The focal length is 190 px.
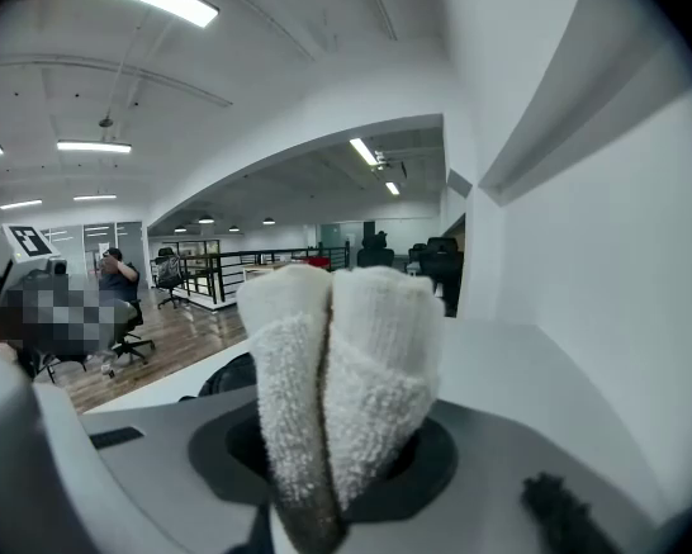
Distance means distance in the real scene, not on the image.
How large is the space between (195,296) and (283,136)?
365.0cm

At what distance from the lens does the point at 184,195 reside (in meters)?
2.977

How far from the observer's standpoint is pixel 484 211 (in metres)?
1.157

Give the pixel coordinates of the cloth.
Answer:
(339, 379)

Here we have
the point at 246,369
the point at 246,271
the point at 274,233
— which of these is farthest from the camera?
the point at 274,233

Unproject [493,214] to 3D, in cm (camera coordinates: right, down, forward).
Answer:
(101.1, -42.8, 112.6)

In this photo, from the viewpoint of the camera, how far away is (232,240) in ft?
15.465

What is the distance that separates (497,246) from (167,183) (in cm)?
607.4

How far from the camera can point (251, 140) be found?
2.074 m

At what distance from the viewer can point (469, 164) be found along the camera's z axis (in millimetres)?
1148

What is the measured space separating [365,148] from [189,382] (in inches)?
153.62

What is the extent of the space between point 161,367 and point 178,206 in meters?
3.661

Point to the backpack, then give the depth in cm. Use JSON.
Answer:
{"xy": [231, 372], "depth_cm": 31.7}

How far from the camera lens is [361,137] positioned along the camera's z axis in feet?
5.603

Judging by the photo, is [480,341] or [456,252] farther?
[456,252]

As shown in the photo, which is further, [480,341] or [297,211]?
[297,211]

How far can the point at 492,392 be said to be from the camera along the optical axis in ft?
1.036

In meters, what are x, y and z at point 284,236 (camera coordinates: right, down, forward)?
(-1.508, -1.017, 4.539)

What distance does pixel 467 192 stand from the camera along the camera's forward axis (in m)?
1.363
